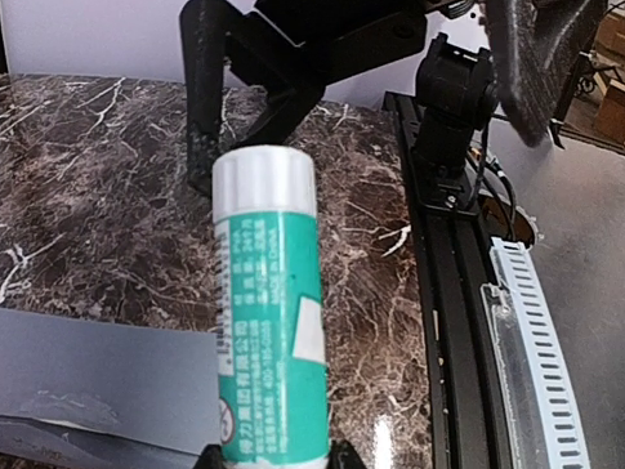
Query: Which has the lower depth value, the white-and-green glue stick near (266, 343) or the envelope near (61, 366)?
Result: the white-and-green glue stick
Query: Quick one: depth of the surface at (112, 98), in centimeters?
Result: about 55.1 centimeters
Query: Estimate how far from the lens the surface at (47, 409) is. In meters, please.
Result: about 0.224 meters
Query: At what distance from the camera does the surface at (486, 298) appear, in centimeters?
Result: about 35.9 centimeters
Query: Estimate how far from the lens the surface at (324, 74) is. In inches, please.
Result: about 7.1 inches
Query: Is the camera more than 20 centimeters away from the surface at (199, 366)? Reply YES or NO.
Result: YES
